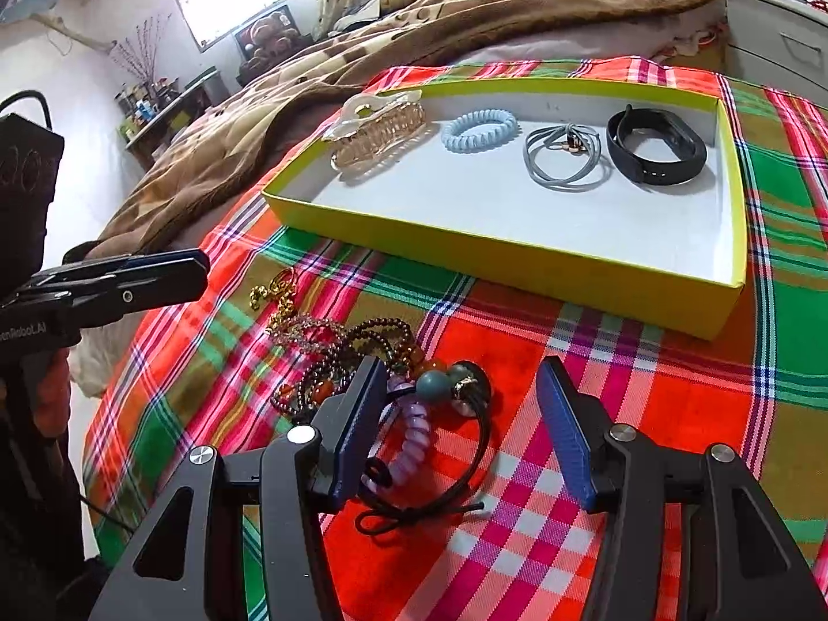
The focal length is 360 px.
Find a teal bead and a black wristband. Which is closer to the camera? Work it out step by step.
Teal bead: pixel (433, 387), depth ≈ 11.8 cm
Black wristband: pixel (686, 145), depth ≈ 15.9 cm
Comparison: 11.8 < 15.9
Answer: teal bead
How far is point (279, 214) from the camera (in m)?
0.227
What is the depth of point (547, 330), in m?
0.133
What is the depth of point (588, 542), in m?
0.082
